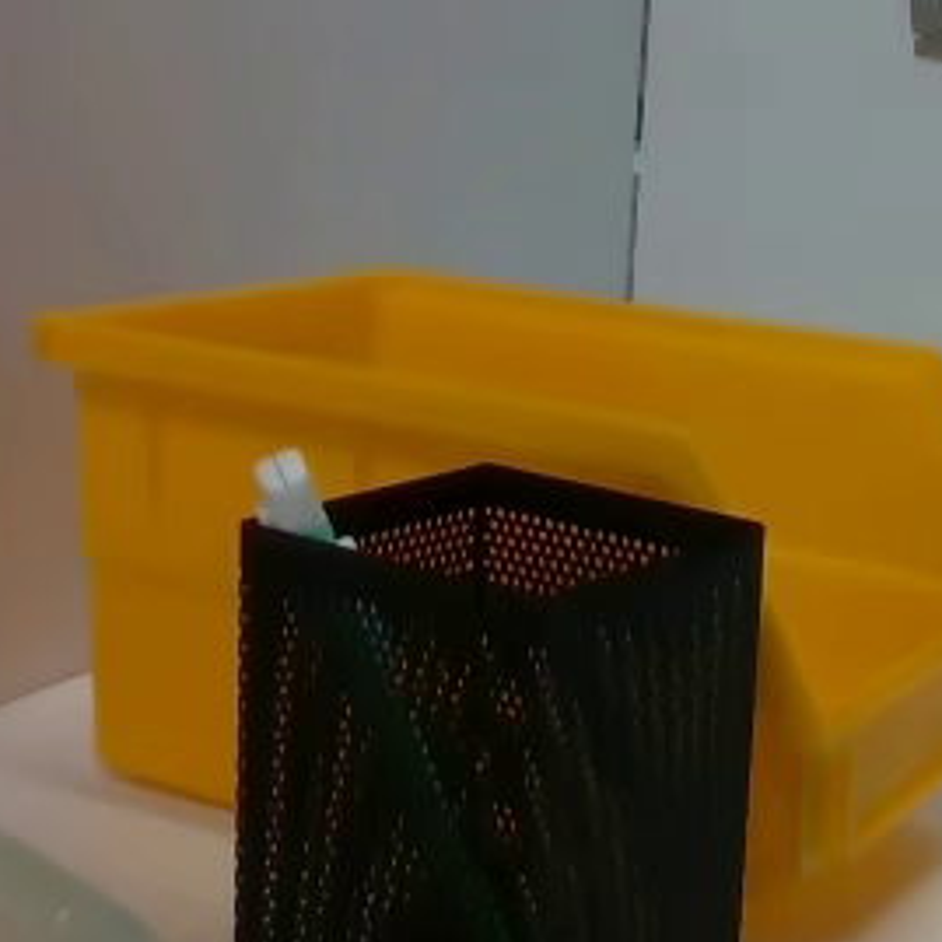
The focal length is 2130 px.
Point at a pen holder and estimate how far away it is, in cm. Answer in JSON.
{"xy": [502, 691], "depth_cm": 35.9}
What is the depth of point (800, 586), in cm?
56.8
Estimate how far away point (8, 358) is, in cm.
57.4
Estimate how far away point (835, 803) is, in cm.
44.7
